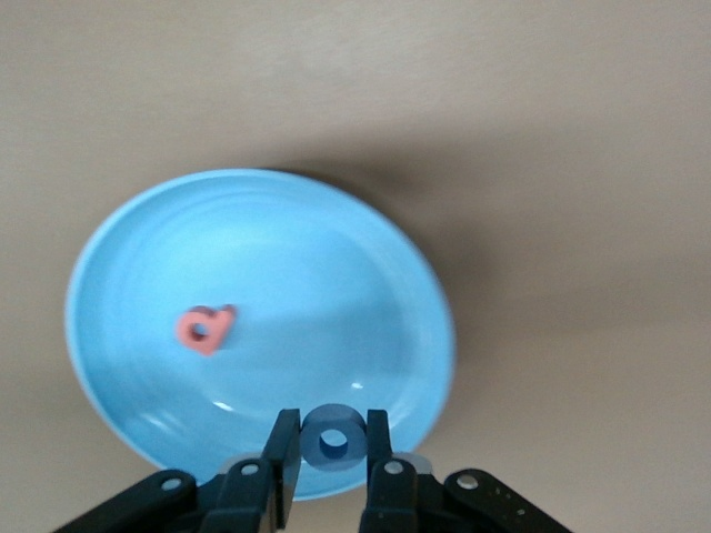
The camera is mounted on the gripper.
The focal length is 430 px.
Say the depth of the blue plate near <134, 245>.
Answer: I'd estimate 214mm.
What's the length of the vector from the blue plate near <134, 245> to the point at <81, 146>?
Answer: Estimated: 55mm.
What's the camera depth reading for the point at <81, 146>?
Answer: Roughly 210mm from the viewpoint.
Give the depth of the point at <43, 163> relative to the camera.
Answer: It's about 213mm away.
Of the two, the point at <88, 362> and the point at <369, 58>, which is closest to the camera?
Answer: The point at <369, 58>, it seems.
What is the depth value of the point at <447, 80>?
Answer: Roughly 198mm.
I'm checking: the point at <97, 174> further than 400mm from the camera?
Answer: No.
